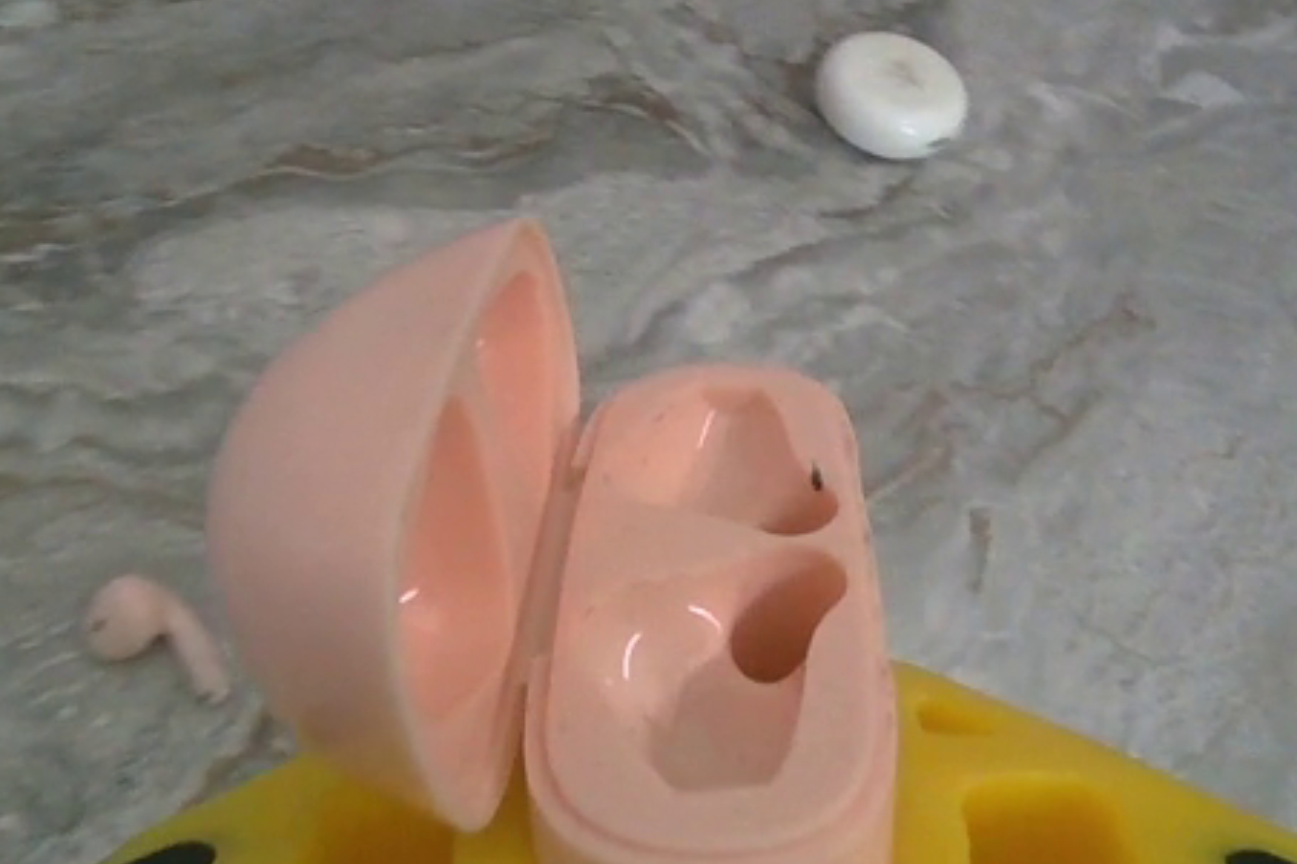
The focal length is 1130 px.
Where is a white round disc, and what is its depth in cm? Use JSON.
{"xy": [893, 96], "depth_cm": 35.3}
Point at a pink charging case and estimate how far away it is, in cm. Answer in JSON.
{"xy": [472, 581], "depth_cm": 6.5}
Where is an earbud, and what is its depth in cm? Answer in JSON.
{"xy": [133, 612], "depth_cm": 22.1}
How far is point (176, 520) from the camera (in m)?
0.245
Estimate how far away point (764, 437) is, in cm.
8.7
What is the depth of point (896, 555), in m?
0.274
